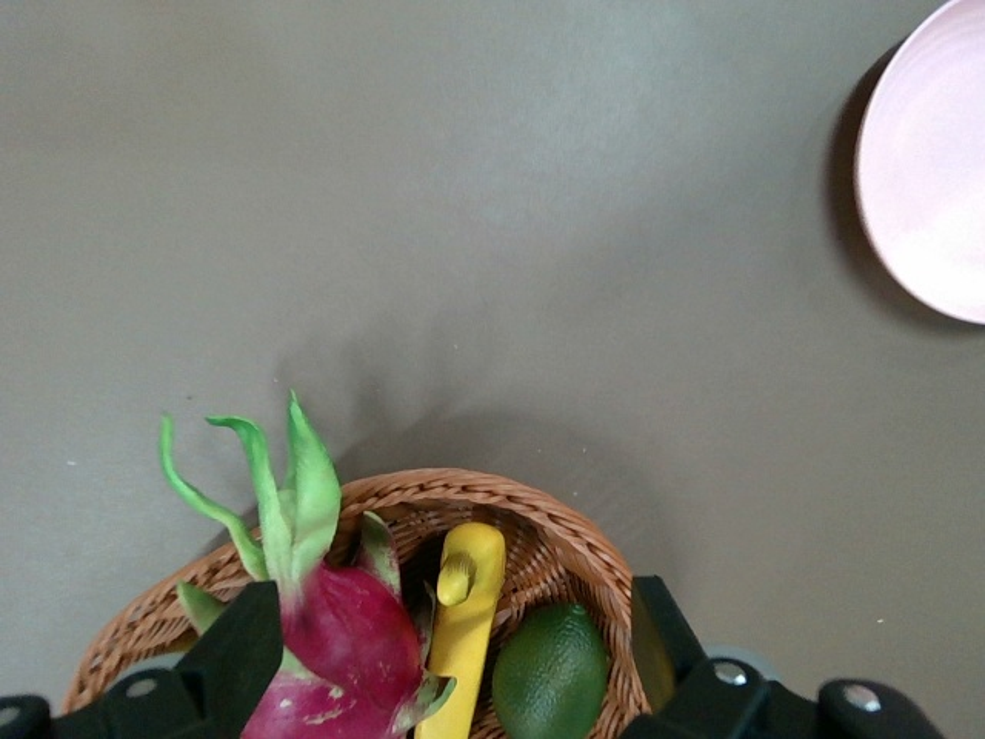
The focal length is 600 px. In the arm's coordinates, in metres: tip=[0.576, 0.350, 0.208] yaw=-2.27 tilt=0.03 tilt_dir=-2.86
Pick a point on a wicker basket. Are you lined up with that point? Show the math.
Wicker basket: pixel (460, 490)
Going straight down, the gripper lands at: (465, 422)
Error right in the image ≈ -0.002 m
Error up in the image ≈ -0.023 m
Image right, in the arm's axes = (cos(yaw), sin(yaw)) = (cos(-2.27), sin(-2.27)) = (-0.644, -0.765)
Image up, in the arm's axes = (-sin(yaw), cos(yaw)) = (0.765, -0.644)
Move = error right * image right + error up * image up = -0.002 * (-0.644, -0.765) + (-0.023) * (0.765, -0.644) = (-0.016, 0.016) m
Goal = tip + move = (0.576, 0.350) + (-0.016, 0.016) = (0.560, 0.366) m
Length of the move = sqrt((-0.016)^2 + 0.016^2) = 0.023 m
Lined up (within 0.02 m)? 0.023 >= 0.02, so no
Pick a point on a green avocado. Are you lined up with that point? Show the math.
Green avocado: pixel (550, 672)
Going straight down, the gripper lands at: (465, 422)
Error right in the image ≈ 0.044 m
Error up in the image ≈ -0.126 m
Image right, in the arm's axes = (cos(yaw), sin(yaw)) = (cos(-2.27), sin(-2.27)) = (-0.644, -0.765)
Image up, in the arm's axes = (-sin(yaw), cos(yaw)) = (0.765, -0.644)
Move = error right * image right + error up * image up = 0.044 * (-0.644, -0.765) + (-0.126) * (0.765, -0.644) = (-0.125, 0.047) m
Goal = tip + move = (0.576, 0.350) + (-0.125, 0.047) = (0.451, 0.397) m
Length of the move = sqrt((-0.125)^2 + 0.047^2) = 0.134 m
Lined up (within 0.02 m)? 0.134 >= 0.02, so no
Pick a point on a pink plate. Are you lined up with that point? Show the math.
Pink plate: pixel (941, 168)
Going straight down, the gripper lands at: (465, 422)
Error right in the image ≈ 0.298 m
Error up in the image ≈ 0.152 m
Image right, in the arm's axes = (cos(yaw), sin(yaw)) = (cos(-2.27), sin(-2.27)) = (-0.644, -0.765)
Image up, in the arm's axes = (-sin(yaw), cos(yaw)) = (0.765, -0.644)
Move = error right * image right + error up * image up = 0.298 * (-0.644, -0.765) + 0.152 * (0.765, -0.644) = (-0.076, -0.326) m
Goal = tip + move = (0.576, 0.350) + (-0.076, -0.326) = (0.500, 0.024) m
Length of the move = sqrt((-0.076)^2 + (-0.326)^2) = 0.335 m
Lined up (within 0.02 m)? 0.335 >= 0.02, so no
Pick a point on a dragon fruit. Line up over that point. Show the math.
Dragon fruit: pixel (347, 631)
Going straight down, the gripper lands at: (465, 422)
Error right in the image ≈ -0.056 m
Error up in the image ≈ -0.076 m
Image right, in the arm's axes = (cos(yaw), sin(yaw)) = (cos(-2.27), sin(-2.27)) = (-0.644, -0.765)
Image up, in the arm's axes = (-sin(yaw), cos(yaw)) = (0.765, -0.644)
Move = error right * image right + error up * image up = -0.056 * (-0.644, -0.765) + (-0.076) * (0.765, -0.644) = (-0.022, 0.092) m
Goal = tip + move = (0.576, 0.350) + (-0.022, 0.092) = (0.554, 0.442) m
Length of the move = sqrt((-0.022)^2 + 0.092^2) = 0.095 m
Already lined up (within 0.02 m)? 0.095 >= 0.02, so no
